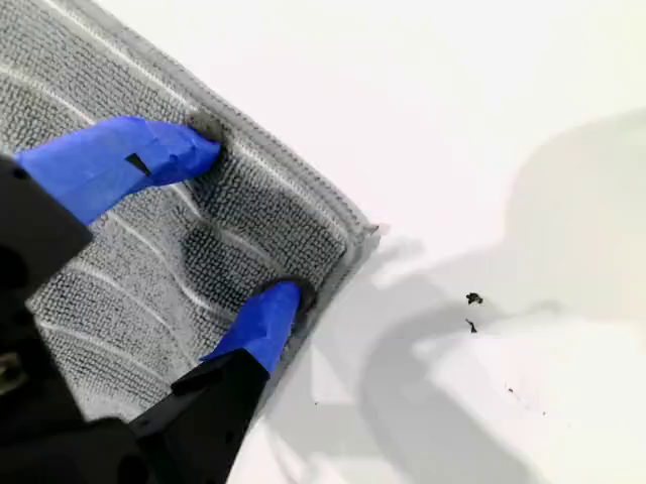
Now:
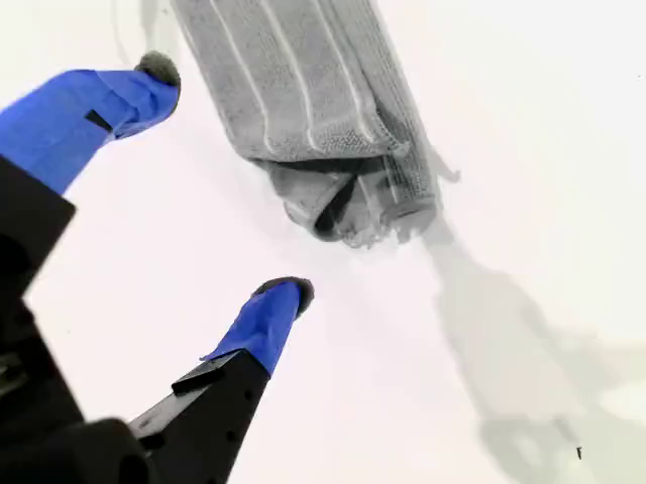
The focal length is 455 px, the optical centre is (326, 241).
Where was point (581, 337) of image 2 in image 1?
out of view
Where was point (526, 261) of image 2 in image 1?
out of view
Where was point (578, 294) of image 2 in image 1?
out of view
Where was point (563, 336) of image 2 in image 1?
out of view
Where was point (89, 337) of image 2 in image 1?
out of view
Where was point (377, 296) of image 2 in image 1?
out of view
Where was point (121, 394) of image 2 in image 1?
out of view
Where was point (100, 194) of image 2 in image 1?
out of view
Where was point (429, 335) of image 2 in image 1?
out of view
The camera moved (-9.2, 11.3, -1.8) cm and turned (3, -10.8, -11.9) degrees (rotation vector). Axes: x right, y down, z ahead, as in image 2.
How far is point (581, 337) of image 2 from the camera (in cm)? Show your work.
Same point in image 1: out of view, so can't triangulate
Depth ≈ 20.7 cm
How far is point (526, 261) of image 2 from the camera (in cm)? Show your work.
Same point in image 1: out of view, so can't triangulate
Depth ≈ 21.3 cm
